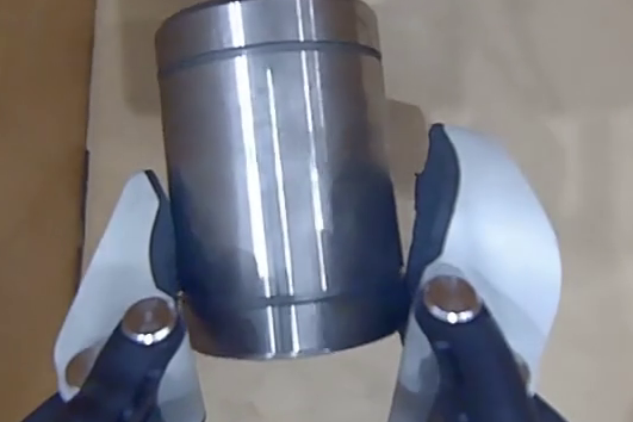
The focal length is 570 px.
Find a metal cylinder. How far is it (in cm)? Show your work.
Location: (281, 193)
Opposite edges: (170, 186), (387, 163)
Span in the image = √((387 - 170)² + (186 - 163)²) = 218 px
True span ≈ 4.3 cm
Distance = focal length · true span / span in the image = 570 · 4.3 / 218 = 11.2 cm
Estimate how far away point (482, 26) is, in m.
0.148
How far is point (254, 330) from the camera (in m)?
0.106
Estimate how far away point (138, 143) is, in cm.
17.1
